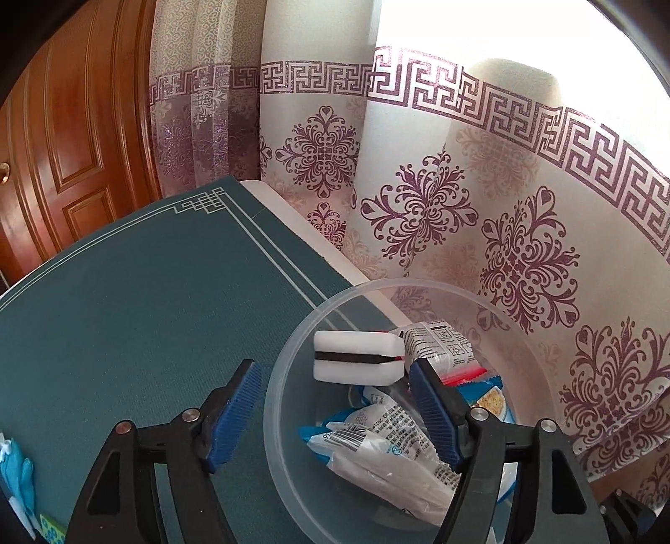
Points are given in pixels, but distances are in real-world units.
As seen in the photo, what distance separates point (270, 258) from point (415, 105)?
0.198 metres

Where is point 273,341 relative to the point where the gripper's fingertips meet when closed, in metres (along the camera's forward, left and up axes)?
(0.065, 0.050, -0.002)

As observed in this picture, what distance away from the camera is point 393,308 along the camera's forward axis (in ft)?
0.724

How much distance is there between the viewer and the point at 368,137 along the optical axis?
17.7 cm

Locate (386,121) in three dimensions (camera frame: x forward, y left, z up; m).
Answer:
(0.160, -0.037, 0.130)

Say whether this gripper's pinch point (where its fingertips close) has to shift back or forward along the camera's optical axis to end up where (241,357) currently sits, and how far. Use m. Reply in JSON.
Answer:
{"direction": "forward", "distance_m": 0.052}

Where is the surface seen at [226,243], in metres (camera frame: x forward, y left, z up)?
(0.268, 0.124, 0.057)

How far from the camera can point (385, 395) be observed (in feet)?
0.442

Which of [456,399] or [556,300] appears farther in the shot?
[556,300]

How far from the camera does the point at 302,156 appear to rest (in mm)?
332

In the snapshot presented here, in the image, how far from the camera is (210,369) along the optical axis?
17.1 cm

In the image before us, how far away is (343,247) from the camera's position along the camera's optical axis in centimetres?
28.3

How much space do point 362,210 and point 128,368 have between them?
9.68 inches

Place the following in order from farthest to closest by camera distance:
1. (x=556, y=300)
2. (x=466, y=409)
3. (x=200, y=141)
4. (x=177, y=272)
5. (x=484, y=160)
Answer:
(x=200, y=141), (x=177, y=272), (x=484, y=160), (x=556, y=300), (x=466, y=409)

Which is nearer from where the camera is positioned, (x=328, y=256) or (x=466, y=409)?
(x=466, y=409)

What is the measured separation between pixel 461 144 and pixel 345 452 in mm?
260

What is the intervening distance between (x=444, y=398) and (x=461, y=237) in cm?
22.8

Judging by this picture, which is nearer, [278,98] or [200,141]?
[278,98]

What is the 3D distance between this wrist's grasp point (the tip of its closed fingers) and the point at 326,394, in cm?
4.6

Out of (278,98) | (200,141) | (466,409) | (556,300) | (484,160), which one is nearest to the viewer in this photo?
(466,409)

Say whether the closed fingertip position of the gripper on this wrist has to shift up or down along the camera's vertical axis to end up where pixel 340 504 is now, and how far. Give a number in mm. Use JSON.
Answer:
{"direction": "down", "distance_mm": 85}

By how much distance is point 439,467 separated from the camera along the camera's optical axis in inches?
4.09

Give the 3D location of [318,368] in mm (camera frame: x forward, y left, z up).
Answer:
(136, 10, -40)

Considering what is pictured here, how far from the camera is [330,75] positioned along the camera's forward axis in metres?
0.251

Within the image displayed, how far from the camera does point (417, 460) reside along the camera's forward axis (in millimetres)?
106

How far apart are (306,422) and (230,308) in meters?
0.121

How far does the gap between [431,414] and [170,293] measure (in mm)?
237
